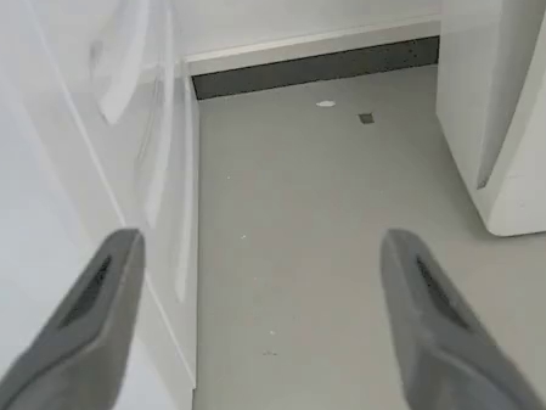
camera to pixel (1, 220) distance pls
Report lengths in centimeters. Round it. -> Approximately 29cm.
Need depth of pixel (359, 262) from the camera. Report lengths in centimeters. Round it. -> Approximately 63cm.
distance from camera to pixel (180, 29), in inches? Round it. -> Approximately 32in.
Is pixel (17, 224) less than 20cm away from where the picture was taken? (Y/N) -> N.
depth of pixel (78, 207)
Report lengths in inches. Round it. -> Approximately 12in.
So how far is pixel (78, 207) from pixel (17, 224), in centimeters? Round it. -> Approximately 3cm.
